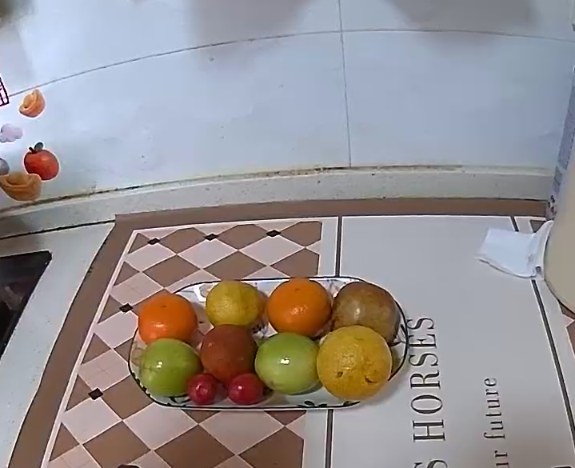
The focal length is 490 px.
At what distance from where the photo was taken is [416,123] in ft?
1.952

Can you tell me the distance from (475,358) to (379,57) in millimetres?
353

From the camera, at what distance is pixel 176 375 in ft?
1.397

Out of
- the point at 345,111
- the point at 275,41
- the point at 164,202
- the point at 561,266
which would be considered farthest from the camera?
the point at 164,202

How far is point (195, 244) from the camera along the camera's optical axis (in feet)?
2.108

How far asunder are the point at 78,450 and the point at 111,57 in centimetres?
45.5

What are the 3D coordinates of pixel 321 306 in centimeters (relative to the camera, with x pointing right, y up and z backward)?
(3.2, -6.9, -46.2)

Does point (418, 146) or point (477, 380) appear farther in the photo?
point (418, 146)

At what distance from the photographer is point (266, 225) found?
0.652m

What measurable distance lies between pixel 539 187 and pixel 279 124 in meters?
0.358

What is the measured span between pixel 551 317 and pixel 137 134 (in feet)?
1.835

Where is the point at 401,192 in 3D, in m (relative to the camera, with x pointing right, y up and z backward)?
(0.150, 0.058, -0.650)

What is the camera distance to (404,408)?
417mm

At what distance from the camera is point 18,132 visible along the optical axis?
64.2 cm

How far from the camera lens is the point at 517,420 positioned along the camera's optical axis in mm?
387

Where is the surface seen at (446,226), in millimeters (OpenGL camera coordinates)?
(200, 14, -604)

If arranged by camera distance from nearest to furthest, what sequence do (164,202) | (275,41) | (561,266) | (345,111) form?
(561,266)
(275,41)
(345,111)
(164,202)

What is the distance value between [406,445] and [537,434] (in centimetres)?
12.2

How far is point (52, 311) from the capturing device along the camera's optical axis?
23.30 inches

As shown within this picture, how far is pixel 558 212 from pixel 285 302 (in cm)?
30.7

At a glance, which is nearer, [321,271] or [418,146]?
[321,271]

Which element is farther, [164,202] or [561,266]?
[164,202]

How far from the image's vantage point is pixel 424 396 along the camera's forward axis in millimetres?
423
